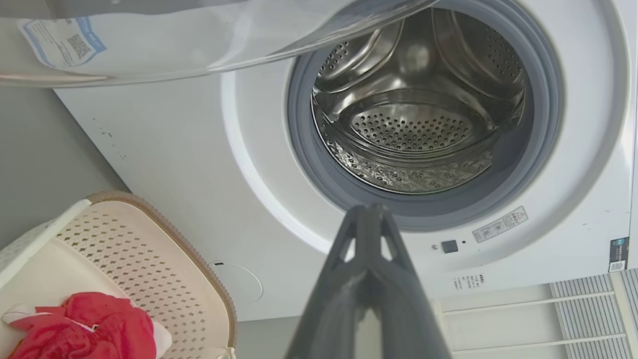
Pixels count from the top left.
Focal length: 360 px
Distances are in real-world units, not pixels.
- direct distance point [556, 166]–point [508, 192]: 7 centimeters
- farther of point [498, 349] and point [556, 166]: Point [498, 349]
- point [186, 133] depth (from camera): 52 centimeters
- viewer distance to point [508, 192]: 46 centimeters
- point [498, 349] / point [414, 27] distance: 168 centimeters
